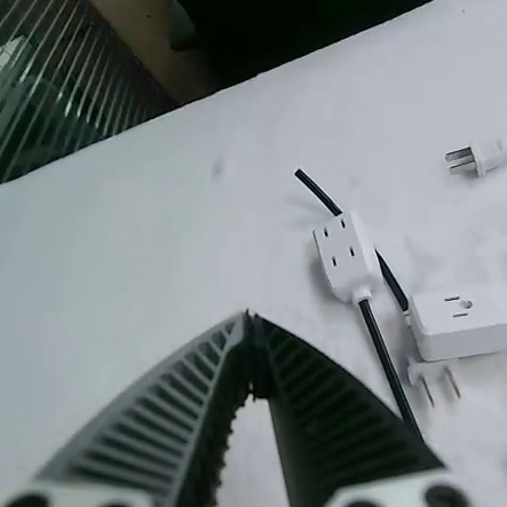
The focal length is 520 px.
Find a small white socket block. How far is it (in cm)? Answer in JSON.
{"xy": [343, 253], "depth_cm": 29.6}
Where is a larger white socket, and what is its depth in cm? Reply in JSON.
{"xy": [472, 318], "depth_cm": 23.9}
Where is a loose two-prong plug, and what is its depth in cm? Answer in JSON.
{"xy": [426, 371], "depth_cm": 25.2}
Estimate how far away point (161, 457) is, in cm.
8.5
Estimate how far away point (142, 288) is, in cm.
40.1
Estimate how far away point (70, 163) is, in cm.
60.2
